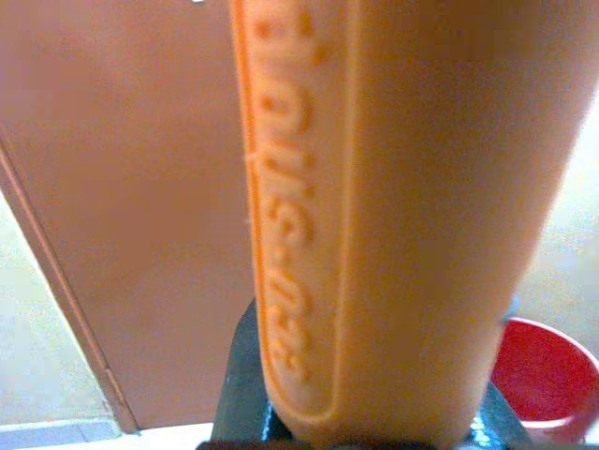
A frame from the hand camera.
**Give an estimate of the distance between the orange grip at <374, 215> and the surface at <292, 247>.**
1.5 centimeters

**In three-dimensional space, how far apart are the surface at <296, 342> and the surface at <287, 42>?**
4.8 centimeters

**i need the depth for the orange grip at <374, 215>**
5.5 centimeters

**Is the separation between the surface at <511, 107> and the camera under 3 centimeters? Reply YES or NO.**
NO

**If you measured straight from the surface at <75, 306> to the surface at <351, 423> with a ruler, what would you get?**
96.2 centimeters

**Camera distance of the surface at <561, 70>?**
4.6 centimeters

